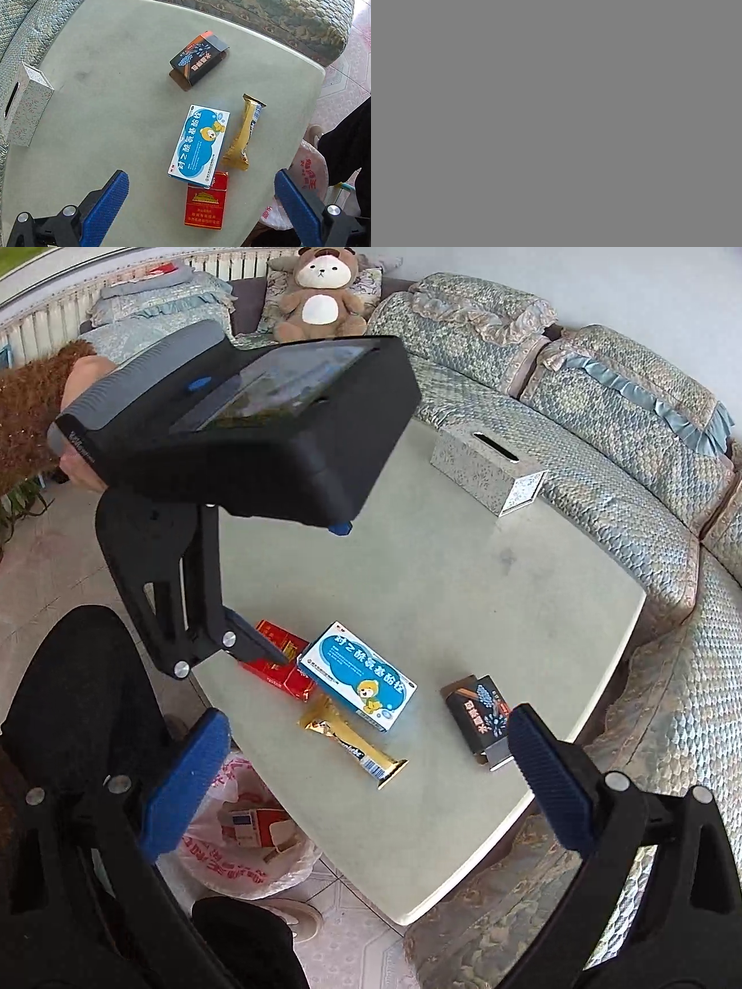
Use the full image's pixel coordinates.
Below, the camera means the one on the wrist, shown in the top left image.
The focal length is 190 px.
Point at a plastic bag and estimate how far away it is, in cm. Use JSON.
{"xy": [308, 175], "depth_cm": 53.9}
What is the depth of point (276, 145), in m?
0.279
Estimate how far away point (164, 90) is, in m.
0.322
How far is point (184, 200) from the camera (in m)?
0.281
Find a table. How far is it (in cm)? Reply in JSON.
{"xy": [95, 65], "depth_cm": 36.0}
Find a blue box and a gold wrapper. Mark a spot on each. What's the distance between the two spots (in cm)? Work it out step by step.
Blue box: pixel (200, 145), depth ≈ 25.8 cm
Gold wrapper: pixel (243, 133), depth ≈ 25.9 cm
Gap across the image ≈ 6.2 cm
Depth gap = 25.9 - 25.8 = 0.1 cm
Total distance = √(gap across the image² + depth gap²) = √(6.2² + 0.1²) = 6.2 cm
